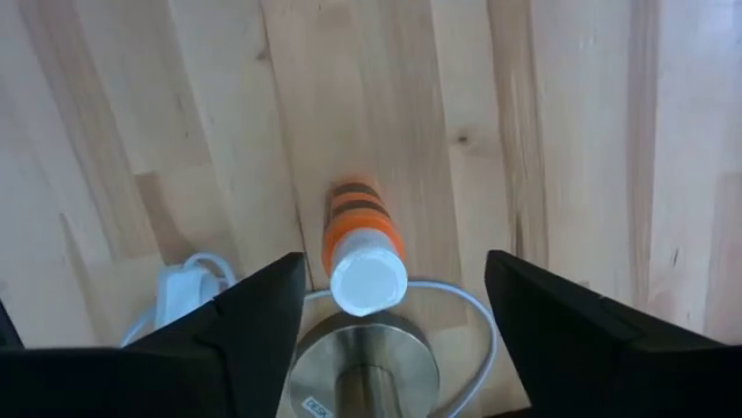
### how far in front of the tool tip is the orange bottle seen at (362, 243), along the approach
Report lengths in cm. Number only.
2.5

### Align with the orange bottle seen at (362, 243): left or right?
left

